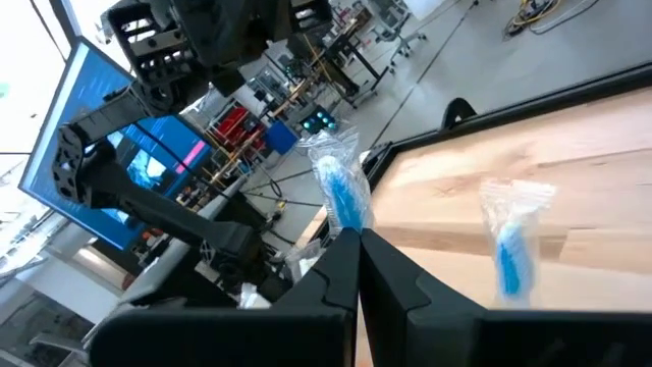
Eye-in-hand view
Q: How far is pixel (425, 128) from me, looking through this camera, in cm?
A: 286.0 centimetres.
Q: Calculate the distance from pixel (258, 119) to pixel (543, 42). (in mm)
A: 4286 millimetres.
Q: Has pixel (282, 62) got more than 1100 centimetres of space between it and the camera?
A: No.
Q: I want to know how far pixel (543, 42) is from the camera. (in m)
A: 2.407 metres.
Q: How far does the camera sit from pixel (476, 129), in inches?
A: 20.7 inches.
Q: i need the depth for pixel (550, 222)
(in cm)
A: 31.7 centimetres.
